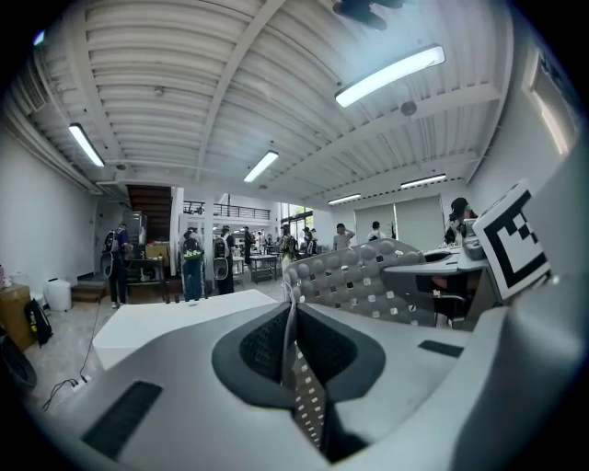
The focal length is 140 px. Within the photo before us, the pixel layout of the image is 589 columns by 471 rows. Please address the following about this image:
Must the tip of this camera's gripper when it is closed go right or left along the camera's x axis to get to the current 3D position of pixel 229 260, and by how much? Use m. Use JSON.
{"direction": "left", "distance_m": 1.382}

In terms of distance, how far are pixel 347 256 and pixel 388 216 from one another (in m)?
5.475

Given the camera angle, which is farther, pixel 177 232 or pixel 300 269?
pixel 177 232

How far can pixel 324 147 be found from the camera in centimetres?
232.2

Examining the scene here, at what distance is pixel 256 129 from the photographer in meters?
1.827

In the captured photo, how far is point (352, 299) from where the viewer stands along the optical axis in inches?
7.59

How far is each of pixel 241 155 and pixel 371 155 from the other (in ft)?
8.731

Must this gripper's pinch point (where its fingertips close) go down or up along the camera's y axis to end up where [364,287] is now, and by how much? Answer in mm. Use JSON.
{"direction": "down", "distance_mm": 27}

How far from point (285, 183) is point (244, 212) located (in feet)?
8.011

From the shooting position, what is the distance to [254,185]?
3.920 meters

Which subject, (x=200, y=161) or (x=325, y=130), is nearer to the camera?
(x=325, y=130)

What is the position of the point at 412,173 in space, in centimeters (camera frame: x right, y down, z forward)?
(307.2, -156.9, 274.9)

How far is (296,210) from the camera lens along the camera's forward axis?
217.86 inches

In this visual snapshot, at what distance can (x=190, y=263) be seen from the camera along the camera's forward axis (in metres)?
2.299

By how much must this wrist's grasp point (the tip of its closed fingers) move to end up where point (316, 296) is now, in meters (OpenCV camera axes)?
(0.028, 0.042, 0.091)

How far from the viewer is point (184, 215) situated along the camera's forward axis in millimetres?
3967

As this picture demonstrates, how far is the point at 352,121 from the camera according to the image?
1.671 meters

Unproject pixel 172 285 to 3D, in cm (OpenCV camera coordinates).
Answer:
(-287.7, 122.9, 262.8)

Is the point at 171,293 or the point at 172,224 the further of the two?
the point at 172,224

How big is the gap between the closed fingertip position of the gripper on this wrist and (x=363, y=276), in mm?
130

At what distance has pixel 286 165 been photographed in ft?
9.680

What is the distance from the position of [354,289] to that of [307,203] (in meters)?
5.202

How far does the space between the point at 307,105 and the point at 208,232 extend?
3386 millimetres

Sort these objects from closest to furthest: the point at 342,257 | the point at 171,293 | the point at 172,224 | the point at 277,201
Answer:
the point at 342,257
the point at 171,293
the point at 172,224
the point at 277,201

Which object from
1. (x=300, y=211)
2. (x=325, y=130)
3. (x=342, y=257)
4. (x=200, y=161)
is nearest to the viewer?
(x=342, y=257)

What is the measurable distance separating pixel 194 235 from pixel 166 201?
2.190 metres

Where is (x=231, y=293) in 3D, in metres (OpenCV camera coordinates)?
(-0.707, 0.689, 1.471)
